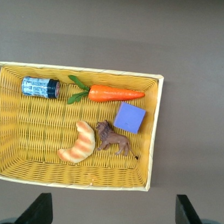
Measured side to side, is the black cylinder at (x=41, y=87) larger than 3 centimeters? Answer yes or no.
Yes
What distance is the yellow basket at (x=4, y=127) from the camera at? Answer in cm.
The depth is 51.7 centimeters.
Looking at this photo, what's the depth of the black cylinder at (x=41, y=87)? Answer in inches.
The depth is 19.6 inches.
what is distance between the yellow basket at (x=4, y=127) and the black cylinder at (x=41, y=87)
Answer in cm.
approx 14.1 centimeters
